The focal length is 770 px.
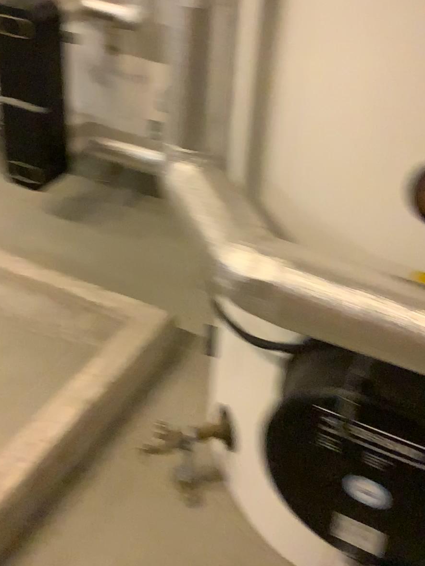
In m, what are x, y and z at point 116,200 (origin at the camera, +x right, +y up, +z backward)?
(-0.36, 0.31, -2.86)

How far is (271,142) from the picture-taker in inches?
46.5

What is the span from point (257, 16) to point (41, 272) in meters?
1.29

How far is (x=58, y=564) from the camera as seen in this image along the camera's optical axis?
62.7 inches

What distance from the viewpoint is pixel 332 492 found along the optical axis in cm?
130

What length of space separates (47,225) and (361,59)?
5.75 ft

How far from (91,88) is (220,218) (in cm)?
165

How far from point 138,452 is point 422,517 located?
2.49 feet

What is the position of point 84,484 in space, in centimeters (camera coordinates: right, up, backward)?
(-29, -45, -177)

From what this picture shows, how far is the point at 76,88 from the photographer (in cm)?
265

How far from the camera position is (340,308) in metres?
1.02

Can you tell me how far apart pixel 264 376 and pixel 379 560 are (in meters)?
0.44

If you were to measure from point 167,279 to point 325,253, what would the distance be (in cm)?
136

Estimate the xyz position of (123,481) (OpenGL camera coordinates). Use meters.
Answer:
(-0.20, -0.45, -1.78)

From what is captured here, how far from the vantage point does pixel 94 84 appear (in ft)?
8.60

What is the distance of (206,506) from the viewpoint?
1.73 metres

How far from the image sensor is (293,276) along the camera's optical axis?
1037 millimetres

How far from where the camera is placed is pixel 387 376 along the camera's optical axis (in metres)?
1.21
